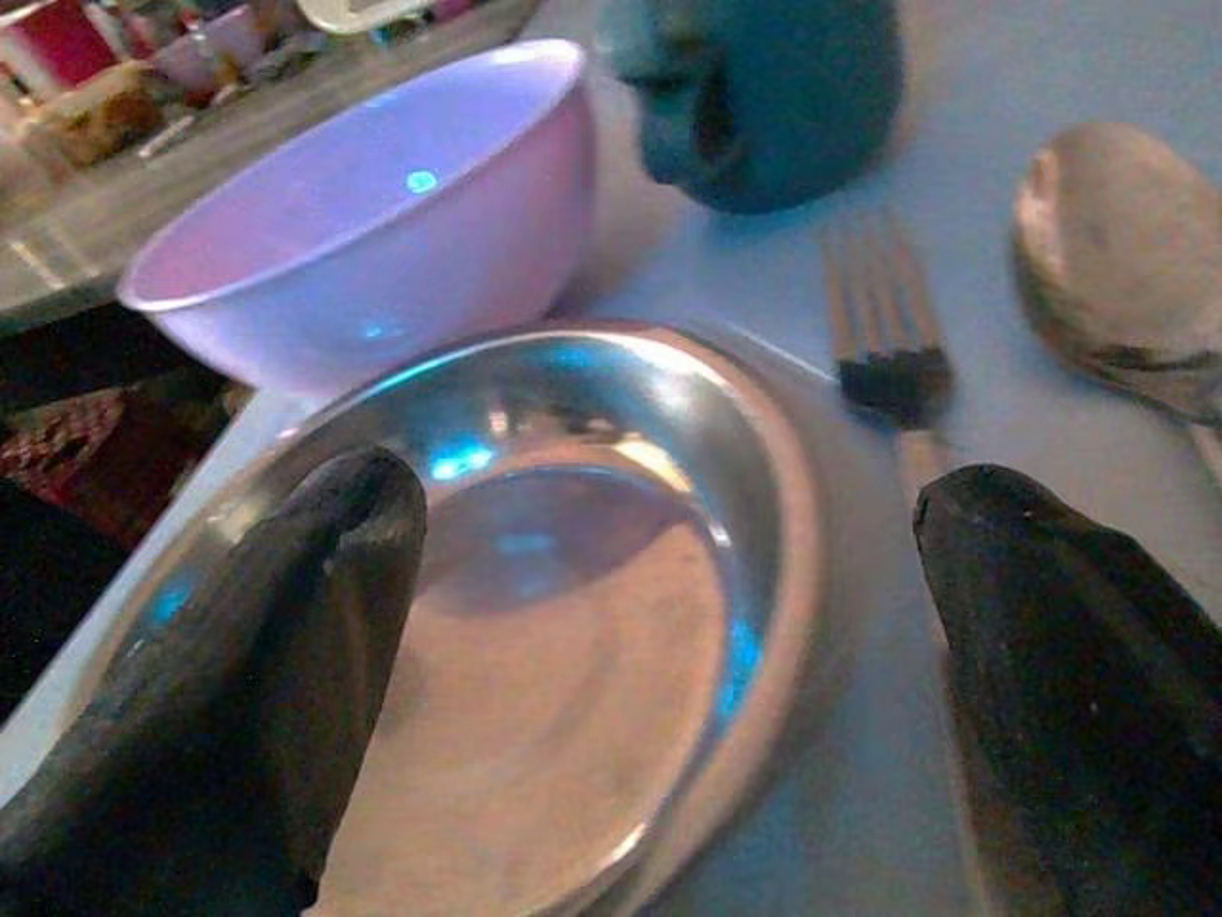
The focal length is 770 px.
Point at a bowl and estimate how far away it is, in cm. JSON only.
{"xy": [422, 220], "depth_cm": 16.5}
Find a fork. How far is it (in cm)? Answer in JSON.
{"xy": [892, 363], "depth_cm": 15.5}
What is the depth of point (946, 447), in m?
0.143
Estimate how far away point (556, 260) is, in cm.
19.9
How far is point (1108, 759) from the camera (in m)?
0.065
